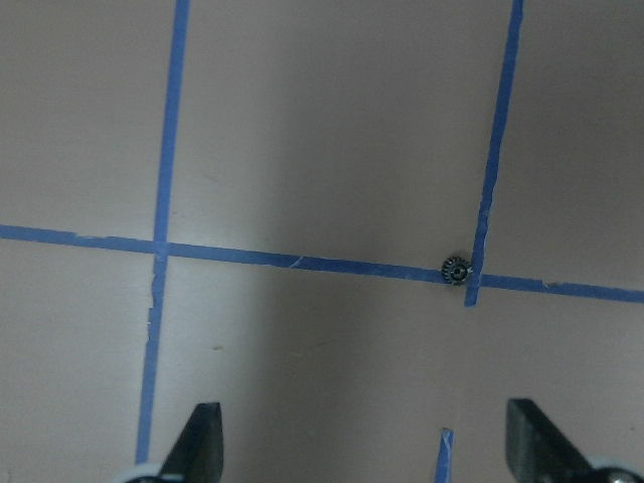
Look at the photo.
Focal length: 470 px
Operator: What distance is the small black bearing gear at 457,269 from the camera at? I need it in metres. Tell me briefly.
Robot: Measured from the camera, the small black bearing gear at 457,269 is 0.359 metres away.
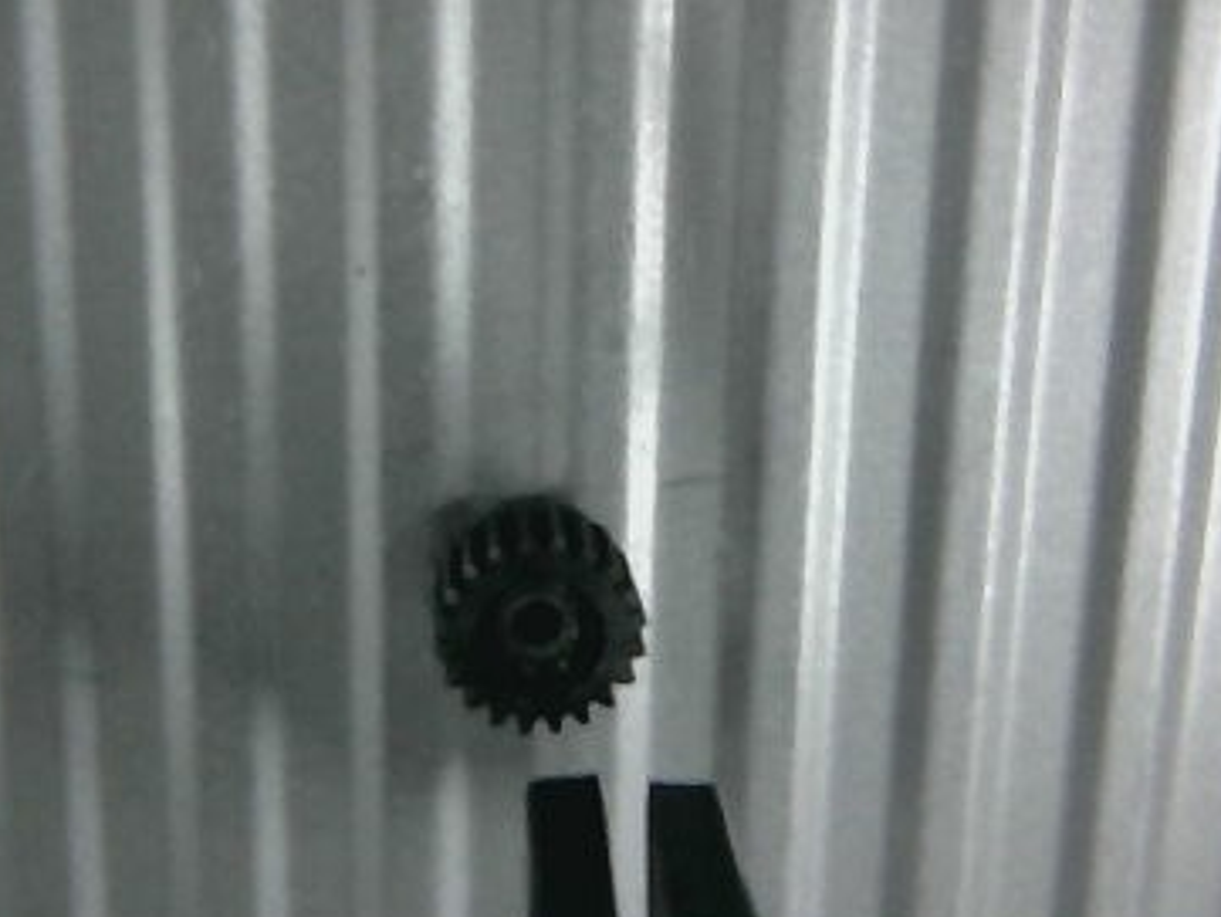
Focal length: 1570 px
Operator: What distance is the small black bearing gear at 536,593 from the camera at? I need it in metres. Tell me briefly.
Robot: Measured from the camera, the small black bearing gear at 536,593 is 0.159 metres away.
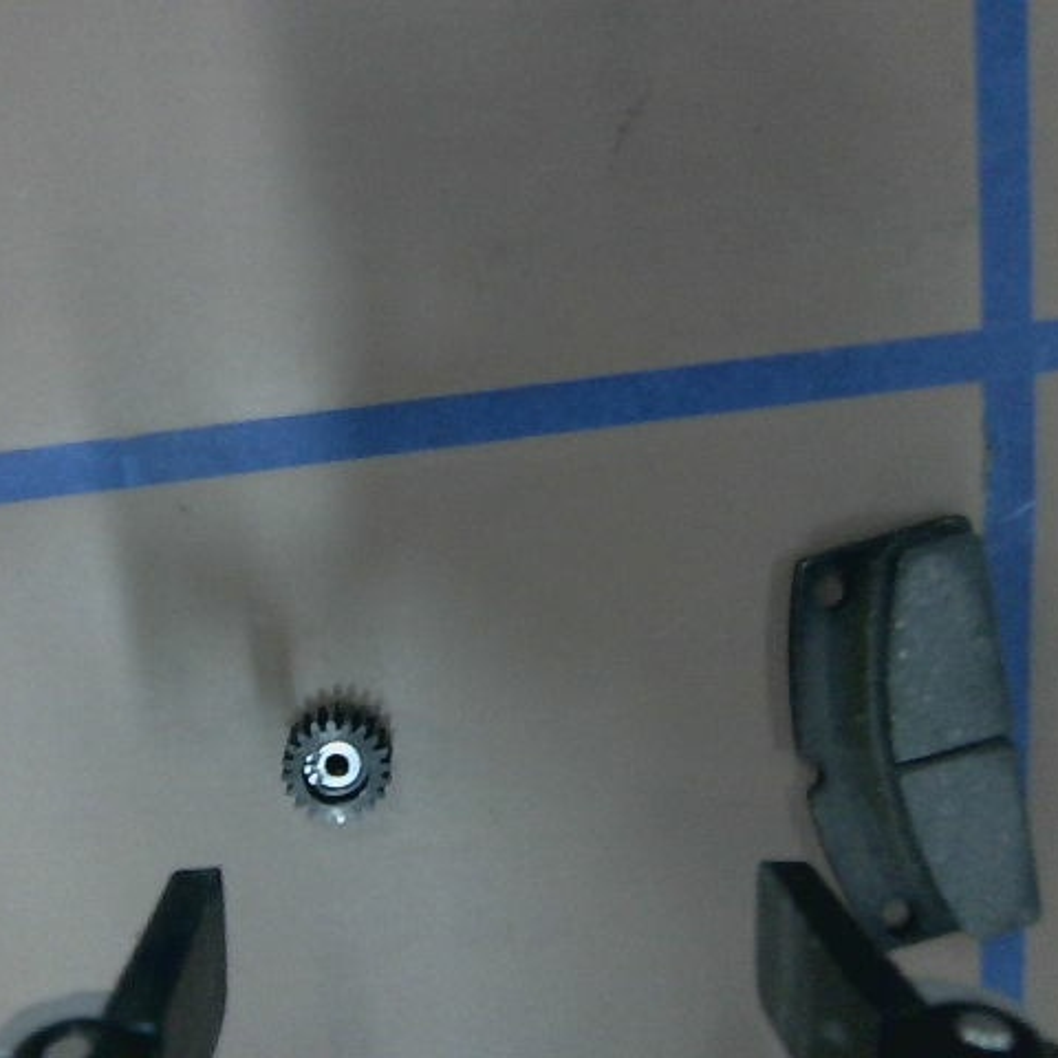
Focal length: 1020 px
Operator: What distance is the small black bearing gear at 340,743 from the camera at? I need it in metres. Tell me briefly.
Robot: Measured from the camera, the small black bearing gear at 340,743 is 0.200 metres away.
